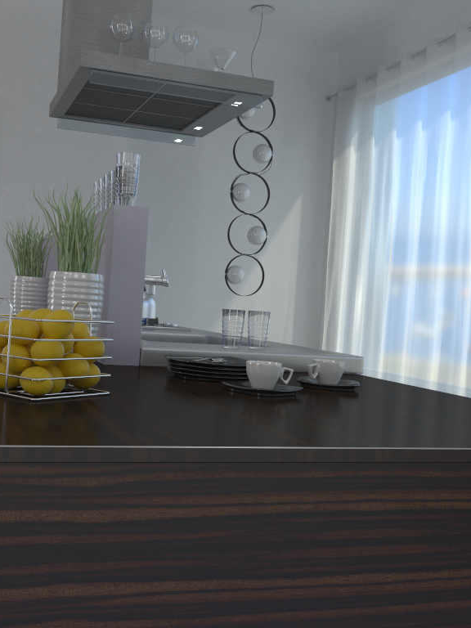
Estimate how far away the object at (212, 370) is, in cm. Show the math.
Edge pixels: (169, 369), (246, 373)
Real size: about 19.7 cm
Apparent size = sqrt((246 - 169)^2 + (373 - 369)^2) = 77 px
Focal length: about 730 px
Depth = focal length * real size / apparent size = 730 * 19.7 / 77 = 186.8 cm
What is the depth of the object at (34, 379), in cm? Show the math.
Edge pixels: (19, 381), (52, 381)
Real size: about 5.9 cm
Apparent size = 52 - 19 = 33 px
Depth = focal length * real size / apparent size = 730 * 5.9 / 33 = 130.5 cm
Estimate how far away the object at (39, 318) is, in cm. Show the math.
Edge pixels: (49, 309), (38, 336)
Real size: about 5.6 cm
Apparent size = sqrt((49 - 38)^2 + (336 - 309)^2) = 29 px
Depth = focal length * real size / apparent size = 730 * 5.6 / 29 = 141.0 cm
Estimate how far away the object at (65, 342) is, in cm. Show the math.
Edge pixels: (39, 340), (75, 341)
Real size: about 6.7 cm
Apparent size = sqrt((75 - 39)^2 + (341 - 340)^2) = 36 px
Depth = focal length * real size / apparent size = 730 * 6.7 / 36 = 135.9 cm
